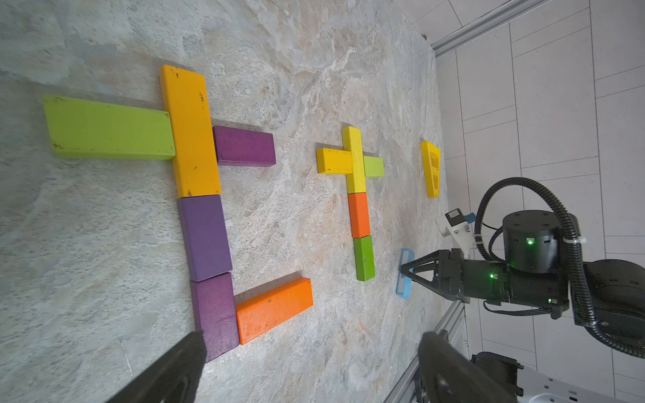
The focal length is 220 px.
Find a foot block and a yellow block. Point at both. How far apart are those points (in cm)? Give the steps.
Foot block: pixel (274, 307), depth ≈ 21.3 cm
Yellow block: pixel (182, 83), depth ≈ 16.7 cm
Gap across the image ≈ 18.4 cm
Depth gap = 21.3 − 16.7 = 4.6 cm
Straight-line distance = √(gap across the image² + depth gap²) = √(18.4² + 4.6²) = 19.0 cm
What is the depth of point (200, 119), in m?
0.17
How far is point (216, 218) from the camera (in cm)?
17.9
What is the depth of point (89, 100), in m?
0.14
